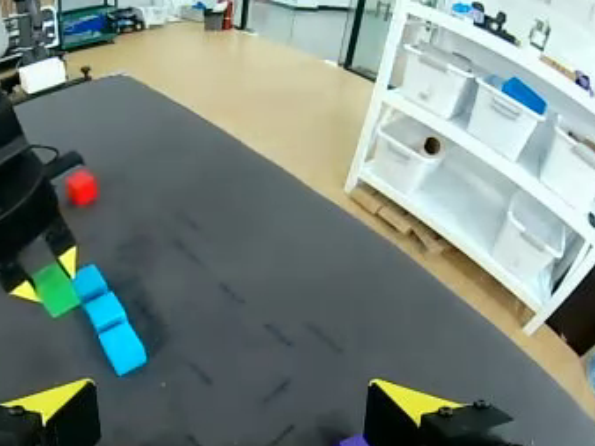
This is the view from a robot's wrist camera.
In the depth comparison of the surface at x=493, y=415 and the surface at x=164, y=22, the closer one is the surface at x=493, y=415.
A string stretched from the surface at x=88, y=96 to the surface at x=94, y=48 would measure 2.98 meters.
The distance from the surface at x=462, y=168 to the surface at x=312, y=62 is 1.98 meters.
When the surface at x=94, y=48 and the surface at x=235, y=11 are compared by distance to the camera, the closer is the surface at x=94, y=48.
